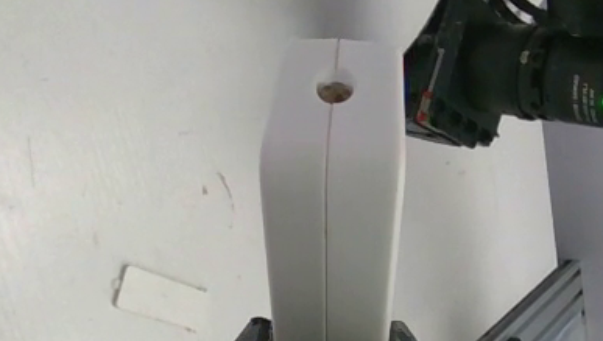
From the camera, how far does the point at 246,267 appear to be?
0.43 meters

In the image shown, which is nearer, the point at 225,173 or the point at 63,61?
the point at 63,61

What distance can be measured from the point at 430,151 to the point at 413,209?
57 millimetres

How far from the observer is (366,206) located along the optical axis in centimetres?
9.1

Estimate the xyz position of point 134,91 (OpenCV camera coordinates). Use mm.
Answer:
(-90, -42, 381)

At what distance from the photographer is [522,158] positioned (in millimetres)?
737

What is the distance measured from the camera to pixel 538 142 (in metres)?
0.77

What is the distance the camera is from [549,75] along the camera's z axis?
39.2 cm

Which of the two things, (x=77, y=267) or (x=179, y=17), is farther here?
(x=179, y=17)

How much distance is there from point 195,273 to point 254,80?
5.16 inches

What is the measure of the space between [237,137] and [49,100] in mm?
124

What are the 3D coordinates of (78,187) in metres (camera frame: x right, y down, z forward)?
(-0.113, 0.010, 0.353)

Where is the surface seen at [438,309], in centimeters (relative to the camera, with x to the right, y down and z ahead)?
(12.5, 12.6, 59.9)

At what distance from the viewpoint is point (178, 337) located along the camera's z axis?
0.39 meters

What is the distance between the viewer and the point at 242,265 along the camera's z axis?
431 millimetres

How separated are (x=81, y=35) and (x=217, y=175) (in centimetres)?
11.0

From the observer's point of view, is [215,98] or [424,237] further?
[424,237]

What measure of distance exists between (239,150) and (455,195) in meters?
0.27

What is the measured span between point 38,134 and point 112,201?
51 mm

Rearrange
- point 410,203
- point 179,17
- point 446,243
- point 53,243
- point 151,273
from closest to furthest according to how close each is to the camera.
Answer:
point 53,243 < point 151,273 < point 179,17 < point 410,203 < point 446,243

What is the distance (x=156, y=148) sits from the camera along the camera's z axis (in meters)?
0.39

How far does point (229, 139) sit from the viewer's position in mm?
429

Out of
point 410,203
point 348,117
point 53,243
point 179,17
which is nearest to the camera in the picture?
point 348,117
